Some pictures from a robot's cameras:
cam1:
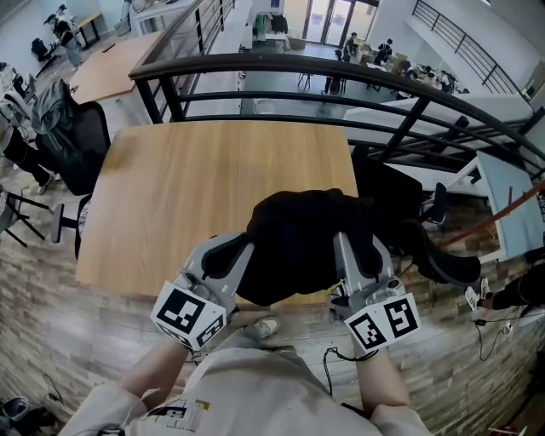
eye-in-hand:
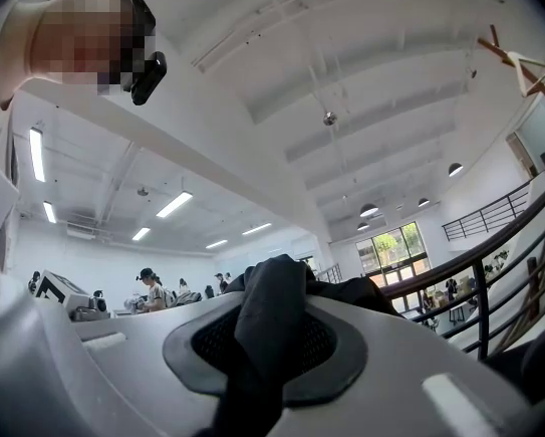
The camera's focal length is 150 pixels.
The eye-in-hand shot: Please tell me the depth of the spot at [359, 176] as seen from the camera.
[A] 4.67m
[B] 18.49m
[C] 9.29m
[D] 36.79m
A
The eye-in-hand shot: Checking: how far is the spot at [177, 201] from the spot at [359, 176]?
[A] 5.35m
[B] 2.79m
A
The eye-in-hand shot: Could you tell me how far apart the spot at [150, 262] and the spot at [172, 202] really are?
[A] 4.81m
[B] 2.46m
A
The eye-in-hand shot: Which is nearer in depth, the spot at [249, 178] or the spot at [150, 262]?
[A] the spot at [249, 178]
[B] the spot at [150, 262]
A
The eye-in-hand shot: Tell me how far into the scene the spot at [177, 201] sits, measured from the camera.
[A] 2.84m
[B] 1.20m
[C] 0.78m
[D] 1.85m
A
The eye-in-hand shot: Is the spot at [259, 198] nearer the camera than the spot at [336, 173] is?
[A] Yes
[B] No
A
